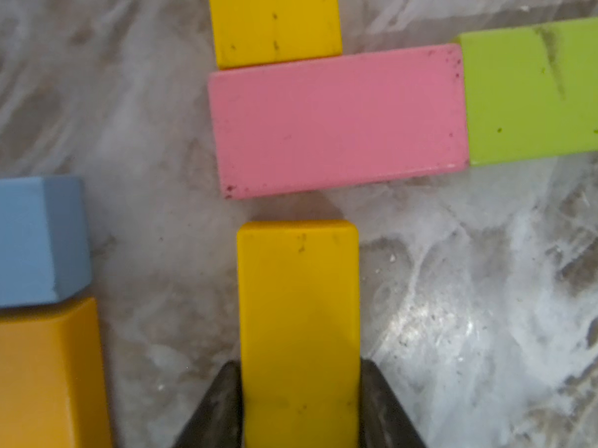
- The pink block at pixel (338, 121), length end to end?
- 5.9 cm
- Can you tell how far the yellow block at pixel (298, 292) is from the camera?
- 8.0 cm
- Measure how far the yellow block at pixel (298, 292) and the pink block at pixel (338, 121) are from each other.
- 3.9 cm
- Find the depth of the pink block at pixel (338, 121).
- 7.8 cm
